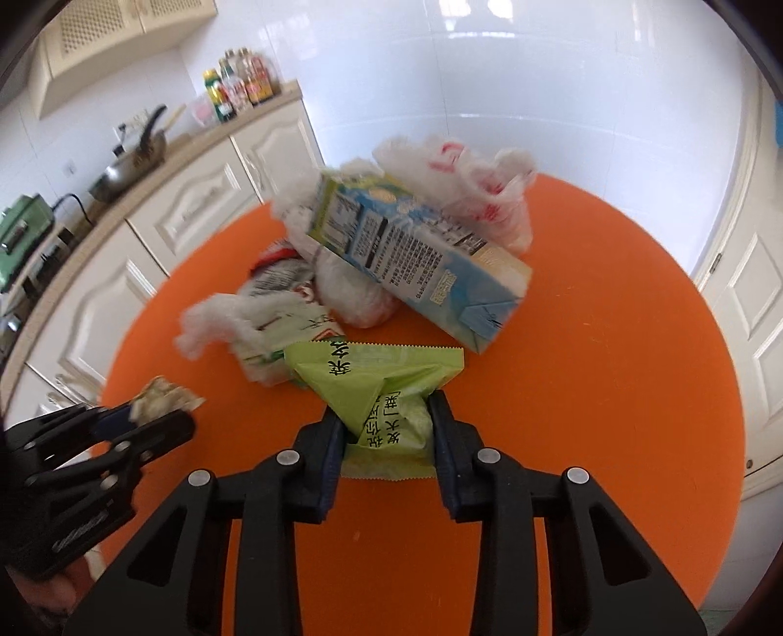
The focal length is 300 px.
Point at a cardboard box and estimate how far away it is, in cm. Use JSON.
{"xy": [455, 277], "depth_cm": 13.8}
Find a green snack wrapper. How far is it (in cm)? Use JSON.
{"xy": [376, 387], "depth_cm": 9.5}
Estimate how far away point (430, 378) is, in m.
0.102
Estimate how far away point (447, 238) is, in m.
0.140
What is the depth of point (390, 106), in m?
0.897
